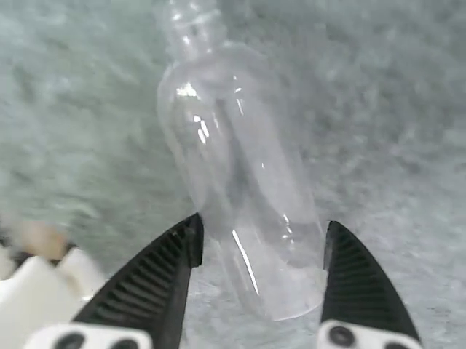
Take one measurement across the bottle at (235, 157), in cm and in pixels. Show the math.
Actual span ~ 5.1 cm
Edges: (181, 172), (292, 142)
Span in pixels = sqrt((292 - 181)**2 + (172 - 142)**2) = 115 px
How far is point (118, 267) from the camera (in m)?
0.17
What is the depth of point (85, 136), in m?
0.14
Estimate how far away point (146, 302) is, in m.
0.09
